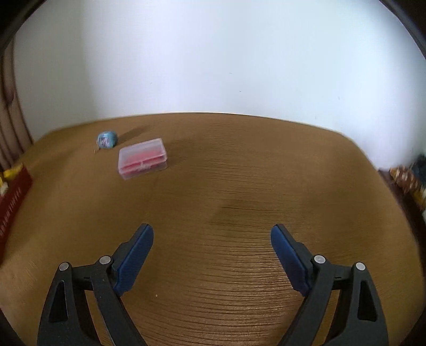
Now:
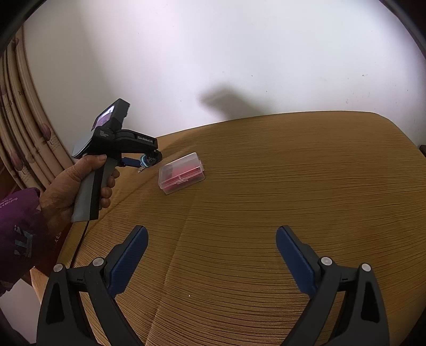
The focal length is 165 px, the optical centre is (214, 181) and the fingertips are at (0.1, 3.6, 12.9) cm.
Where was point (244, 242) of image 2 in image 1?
[212, 240]
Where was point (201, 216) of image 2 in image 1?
[164, 207]
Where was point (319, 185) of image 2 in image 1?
[285, 190]
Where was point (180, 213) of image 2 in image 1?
[140, 202]
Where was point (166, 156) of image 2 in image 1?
[127, 139]
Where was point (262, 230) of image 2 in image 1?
[228, 228]
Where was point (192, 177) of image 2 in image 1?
[155, 164]
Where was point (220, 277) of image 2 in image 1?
[188, 276]
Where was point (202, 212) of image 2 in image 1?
[164, 203]
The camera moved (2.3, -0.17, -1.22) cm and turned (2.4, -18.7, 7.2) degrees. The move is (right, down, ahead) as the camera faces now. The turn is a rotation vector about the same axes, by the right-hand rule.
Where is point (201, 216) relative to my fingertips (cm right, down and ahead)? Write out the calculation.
In image 1: (164, 207)
Lens distortion: too large to triangulate
Depth by eye ~ 19.6 cm
Right of the camera = (x - centre x) * depth / focal length = (201 - 214) * 19.6 / 165 = -1.5 cm
Down from the camera = (y - centre y) * depth / focal length = (216 - 181) * 19.6 / 165 = 4.2 cm
Offset = (right, down, depth) - fingertips = (-1.5, 4.2, 19.6) - (0.1, 3.6, 12.9) = (-1.6, 0.6, 6.7) cm
Between the fingers? no
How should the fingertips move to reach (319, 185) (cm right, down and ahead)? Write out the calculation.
In image 1: (285, 190)
Lens distortion: too large to triangulate
Depth by eye ~ 17.0 cm
Right of the camera ~ 12.7 cm
Down from the camera ~ 0.6 cm
Offset = (right, down, depth) - fingertips = (12.7, 0.6, 17.0) - (0.1, 3.6, 12.9) = (12.6, -3.0, 4.1) cm
Between the fingers? no
